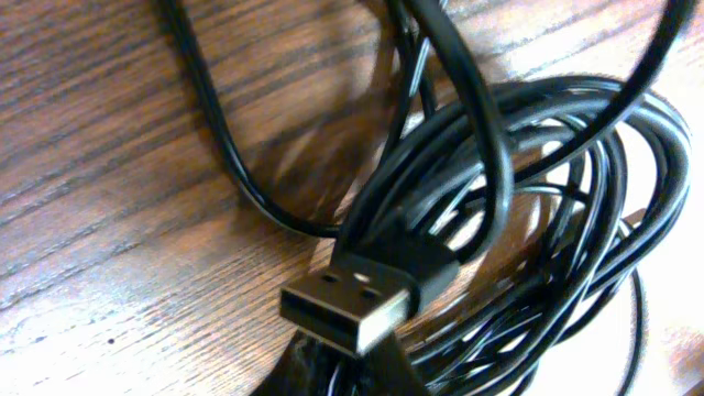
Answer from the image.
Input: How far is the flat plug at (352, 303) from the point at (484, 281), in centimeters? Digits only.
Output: 8.3
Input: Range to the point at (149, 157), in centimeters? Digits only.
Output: 7.3
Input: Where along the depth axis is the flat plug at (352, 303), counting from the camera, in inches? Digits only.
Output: 2.7
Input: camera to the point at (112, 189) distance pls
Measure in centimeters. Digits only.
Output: 7.3
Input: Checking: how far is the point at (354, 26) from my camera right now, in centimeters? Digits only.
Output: 8.0
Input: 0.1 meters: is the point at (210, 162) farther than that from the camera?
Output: No
